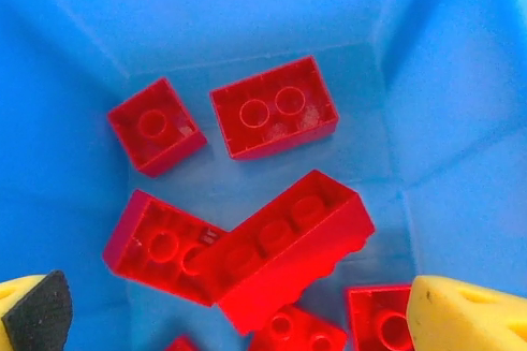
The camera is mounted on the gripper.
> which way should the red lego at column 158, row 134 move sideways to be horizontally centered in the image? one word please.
right
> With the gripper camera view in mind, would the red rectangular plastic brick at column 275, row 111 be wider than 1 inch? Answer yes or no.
yes
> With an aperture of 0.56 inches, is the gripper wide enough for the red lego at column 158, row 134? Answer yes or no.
no
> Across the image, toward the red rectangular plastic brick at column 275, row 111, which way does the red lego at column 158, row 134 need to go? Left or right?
right
